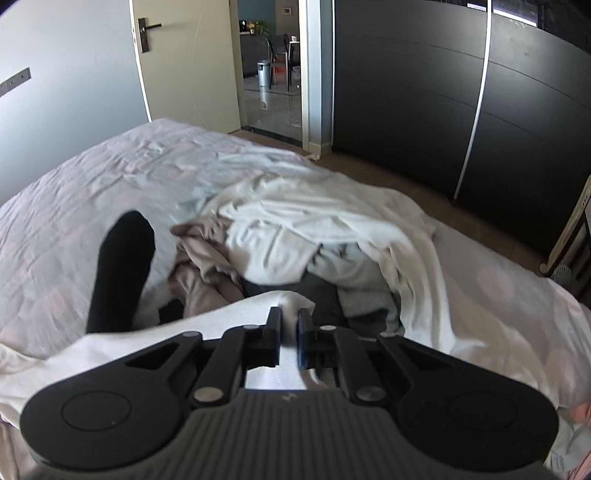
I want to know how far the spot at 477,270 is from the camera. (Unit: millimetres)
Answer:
359 millimetres
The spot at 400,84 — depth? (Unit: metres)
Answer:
1.15 metres
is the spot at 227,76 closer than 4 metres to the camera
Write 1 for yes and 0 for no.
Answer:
1
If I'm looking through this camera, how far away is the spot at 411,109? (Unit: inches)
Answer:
47 inches
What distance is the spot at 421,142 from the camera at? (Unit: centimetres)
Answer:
126 centimetres
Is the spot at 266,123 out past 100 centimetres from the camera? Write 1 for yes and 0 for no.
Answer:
1
